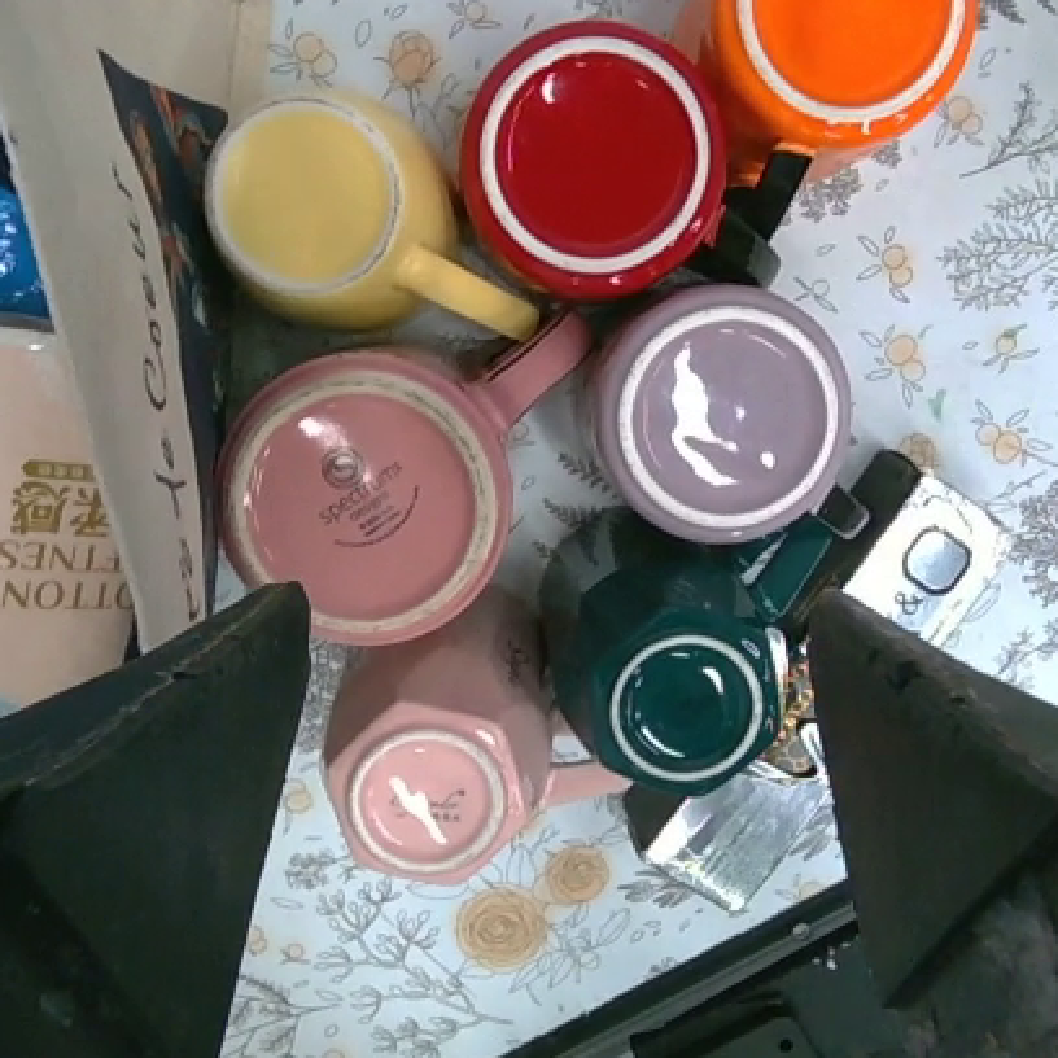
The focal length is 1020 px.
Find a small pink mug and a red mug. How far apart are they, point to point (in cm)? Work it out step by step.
Small pink mug: at (442, 763), depth ≈ 30.6 cm
Red mug: at (592, 177), depth ≈ 30.7 cm
Difference across the image ≈ 18.3 cm
Depth difference = 30.7 - 30.6 = 0.1 cm
Straight-line distance = sqrt(difference across the image^2 + depth difference^2) = sqrt(18.3^2 + 0.1^2) = 18.3 cm
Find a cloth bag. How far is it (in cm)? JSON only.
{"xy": [120, 35], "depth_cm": 25.3}
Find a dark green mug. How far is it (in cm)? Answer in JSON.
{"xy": [667, 631], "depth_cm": 30.2}
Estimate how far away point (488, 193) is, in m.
0.306
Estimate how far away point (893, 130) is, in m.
0.311
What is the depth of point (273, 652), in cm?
13.1
